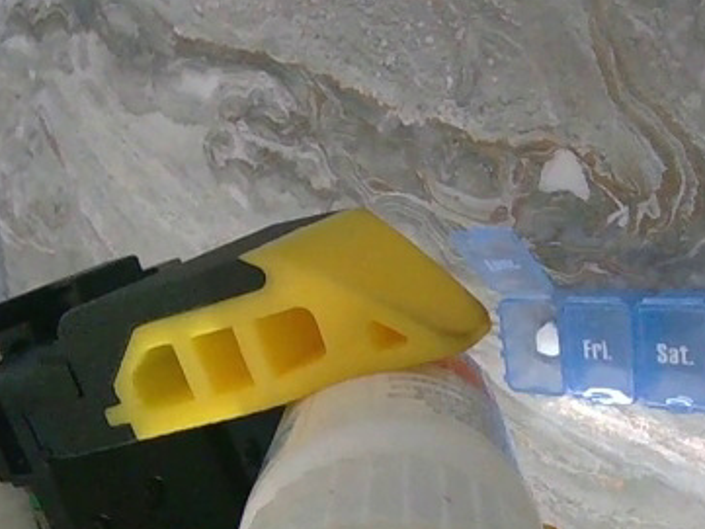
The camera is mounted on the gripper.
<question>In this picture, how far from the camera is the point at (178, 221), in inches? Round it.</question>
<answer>19 inches</answer>
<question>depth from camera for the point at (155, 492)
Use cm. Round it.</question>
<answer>16 centimeters</answer>
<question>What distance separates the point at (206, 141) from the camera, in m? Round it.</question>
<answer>0.44 meters</answer>
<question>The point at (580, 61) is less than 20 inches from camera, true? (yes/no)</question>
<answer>Yes</answer>
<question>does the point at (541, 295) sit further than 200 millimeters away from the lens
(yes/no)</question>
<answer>Yes</answer>
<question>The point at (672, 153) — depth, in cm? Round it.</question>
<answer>26 centimeters</answer>
